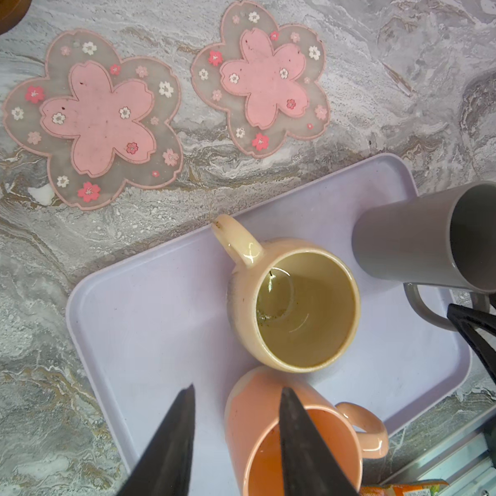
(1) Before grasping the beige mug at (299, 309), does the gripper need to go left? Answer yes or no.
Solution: No
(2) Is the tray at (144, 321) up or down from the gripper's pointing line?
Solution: Down
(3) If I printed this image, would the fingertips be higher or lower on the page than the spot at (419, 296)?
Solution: Lower
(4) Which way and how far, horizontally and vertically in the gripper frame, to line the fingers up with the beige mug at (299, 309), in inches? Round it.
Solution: 2 inches to the right, 3 inches down
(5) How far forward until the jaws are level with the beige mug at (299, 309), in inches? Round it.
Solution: Roughly 6 inches
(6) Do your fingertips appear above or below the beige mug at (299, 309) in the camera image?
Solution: Below
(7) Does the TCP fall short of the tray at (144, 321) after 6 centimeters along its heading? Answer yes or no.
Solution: Yes
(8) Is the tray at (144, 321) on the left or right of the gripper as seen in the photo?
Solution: Left
